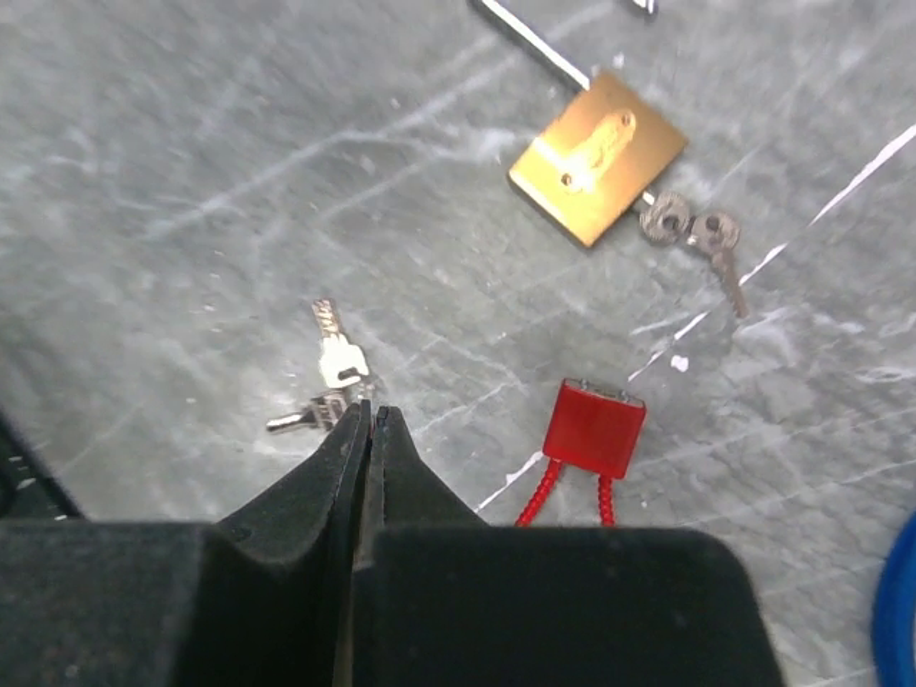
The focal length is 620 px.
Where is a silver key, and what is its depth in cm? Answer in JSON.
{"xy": [342, 358], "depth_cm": 27.9}
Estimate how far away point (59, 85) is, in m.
0.303
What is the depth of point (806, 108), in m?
0.245
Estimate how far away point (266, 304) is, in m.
0.286
